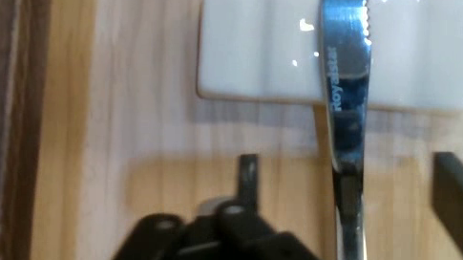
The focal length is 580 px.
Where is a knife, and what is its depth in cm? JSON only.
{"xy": [346, 37], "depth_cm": 21.6}
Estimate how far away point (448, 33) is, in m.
0.214
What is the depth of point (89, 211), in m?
0.240
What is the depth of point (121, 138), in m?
0.242
